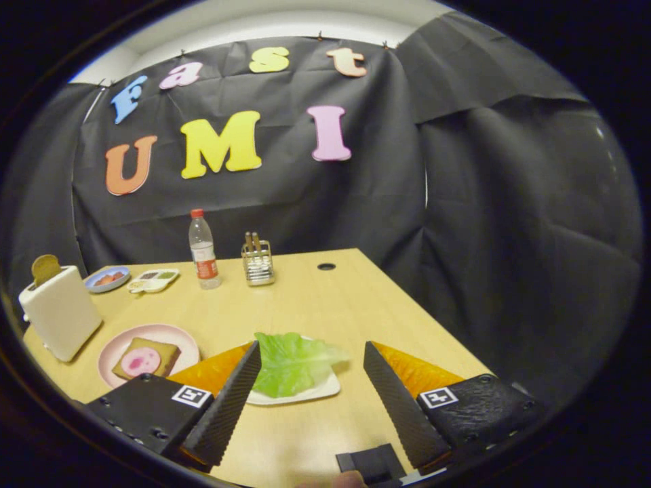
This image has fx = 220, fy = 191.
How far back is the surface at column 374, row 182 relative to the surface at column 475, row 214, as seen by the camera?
~27.9 centimeters
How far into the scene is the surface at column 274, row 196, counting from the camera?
~85.5 centimeters
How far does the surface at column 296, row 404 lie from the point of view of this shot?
~17.8 centimeters
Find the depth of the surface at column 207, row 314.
~38.3 centimeters
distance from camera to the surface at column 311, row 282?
~57.1 centimeters
